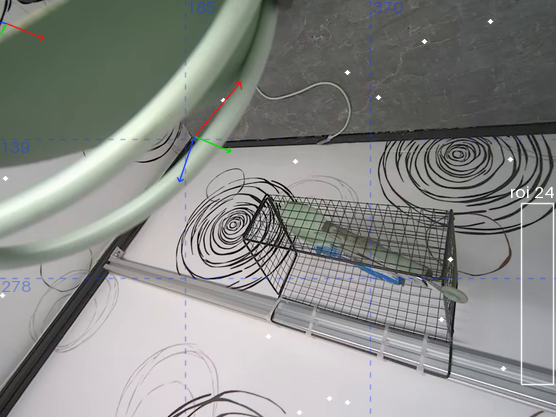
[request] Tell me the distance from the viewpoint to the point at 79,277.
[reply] 807 mm
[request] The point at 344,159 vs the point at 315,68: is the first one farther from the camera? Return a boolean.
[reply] true
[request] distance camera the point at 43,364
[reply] 729 mm
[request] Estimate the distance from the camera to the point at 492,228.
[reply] 565 mm
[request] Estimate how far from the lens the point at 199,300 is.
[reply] 675 mm
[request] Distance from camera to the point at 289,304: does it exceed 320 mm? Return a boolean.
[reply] true
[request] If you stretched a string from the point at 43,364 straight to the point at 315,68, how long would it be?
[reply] 851 mm
